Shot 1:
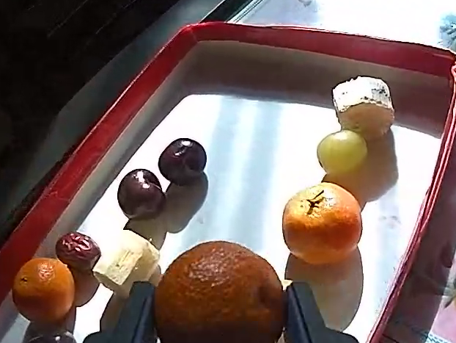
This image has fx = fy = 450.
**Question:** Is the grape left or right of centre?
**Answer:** right

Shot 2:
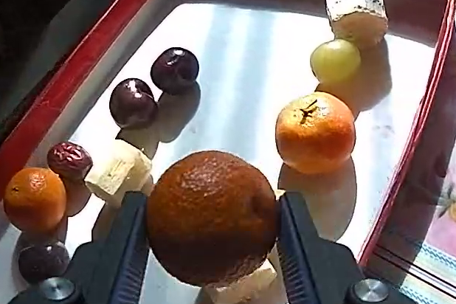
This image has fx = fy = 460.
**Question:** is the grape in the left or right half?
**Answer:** right

